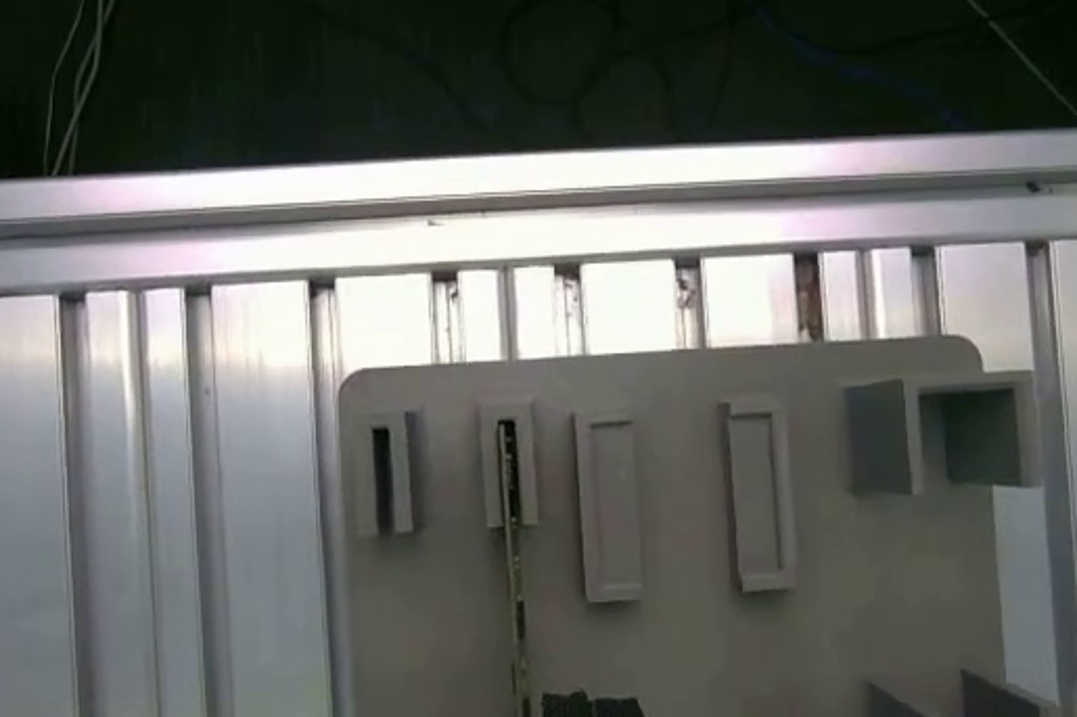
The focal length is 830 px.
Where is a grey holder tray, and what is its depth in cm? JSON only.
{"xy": [758, 534], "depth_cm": 25.3}
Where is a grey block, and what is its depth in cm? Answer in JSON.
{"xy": [906, 446], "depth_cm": 22.7}
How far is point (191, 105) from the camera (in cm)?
109.3
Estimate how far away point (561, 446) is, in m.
0.259
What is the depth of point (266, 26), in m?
1.101
